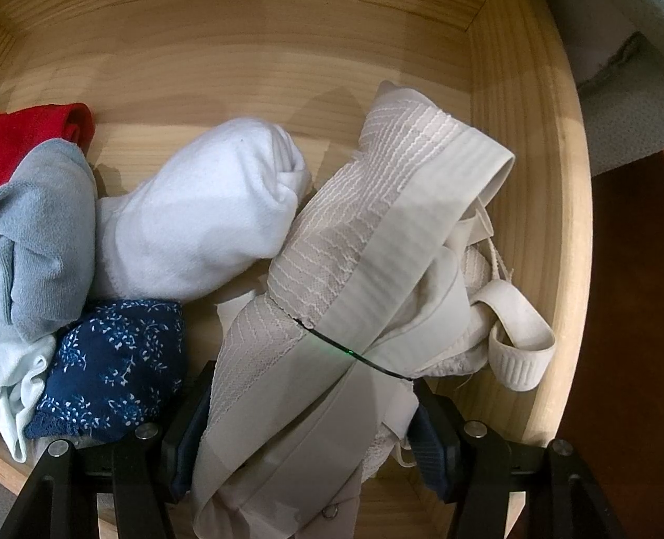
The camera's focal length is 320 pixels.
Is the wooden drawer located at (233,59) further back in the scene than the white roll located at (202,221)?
yes
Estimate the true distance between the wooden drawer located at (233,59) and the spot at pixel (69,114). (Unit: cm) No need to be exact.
9
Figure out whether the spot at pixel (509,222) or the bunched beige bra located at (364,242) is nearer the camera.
bunched beige bra located at (364,242)
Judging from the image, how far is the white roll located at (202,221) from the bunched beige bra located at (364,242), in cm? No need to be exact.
5
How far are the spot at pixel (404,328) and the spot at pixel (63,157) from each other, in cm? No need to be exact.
13
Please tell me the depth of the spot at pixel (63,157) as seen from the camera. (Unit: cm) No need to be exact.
8
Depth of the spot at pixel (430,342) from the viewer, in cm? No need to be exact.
8
